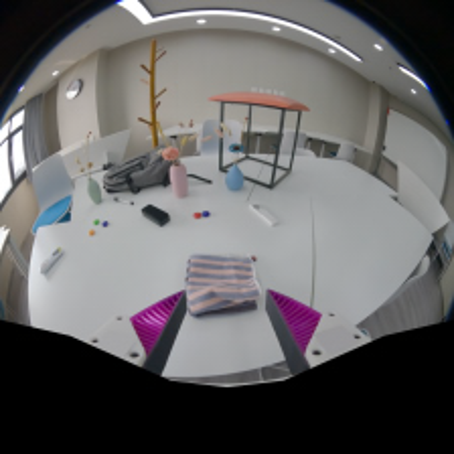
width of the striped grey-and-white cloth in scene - 183 millimeters
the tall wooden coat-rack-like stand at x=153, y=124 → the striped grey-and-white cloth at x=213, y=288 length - 1303 millimeters
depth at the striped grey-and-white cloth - 396 millimeters
